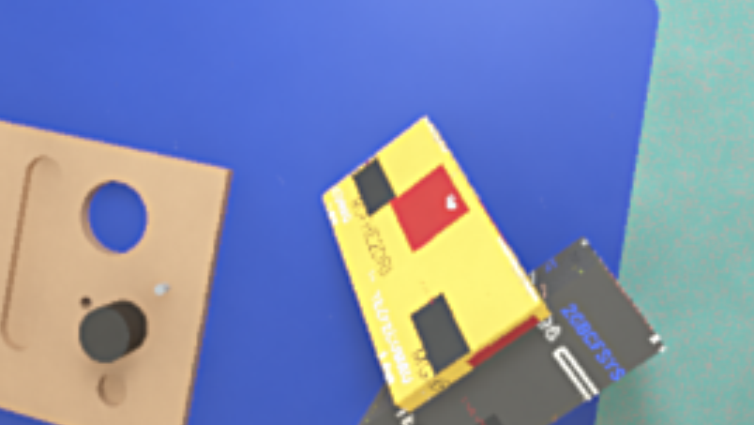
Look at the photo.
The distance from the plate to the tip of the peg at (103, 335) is 2.0 cm.
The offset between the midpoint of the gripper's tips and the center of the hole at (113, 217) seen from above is 21.3 cm.
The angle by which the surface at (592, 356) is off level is 0 degrees.
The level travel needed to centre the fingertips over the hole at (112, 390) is 22.0 cm.
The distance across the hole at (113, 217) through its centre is 4.3 cm.
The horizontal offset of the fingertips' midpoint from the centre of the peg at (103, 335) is 20.5 cm.
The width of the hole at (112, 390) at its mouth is 1.9 cm.
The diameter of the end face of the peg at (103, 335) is 3.1 cm.
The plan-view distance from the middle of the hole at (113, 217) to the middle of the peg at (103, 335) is 6.4 cm.
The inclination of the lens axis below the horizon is 77 degrees.
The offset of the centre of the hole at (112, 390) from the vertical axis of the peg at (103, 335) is 3.9 cm.
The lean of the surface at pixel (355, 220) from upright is 45 degrees.
